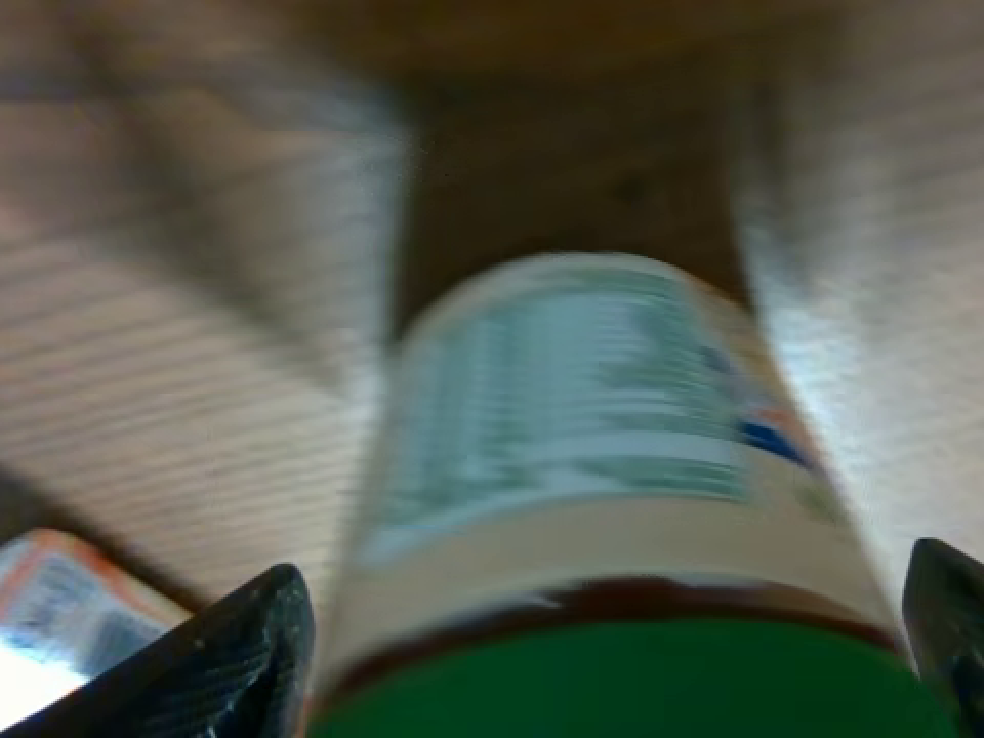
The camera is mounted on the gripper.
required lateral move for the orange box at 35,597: Left
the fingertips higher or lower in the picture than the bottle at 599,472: Lower
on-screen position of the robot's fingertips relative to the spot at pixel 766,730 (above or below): Above
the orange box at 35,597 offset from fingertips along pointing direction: 1.6 centimeters
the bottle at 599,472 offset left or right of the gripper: 0.1 centimeters to the right
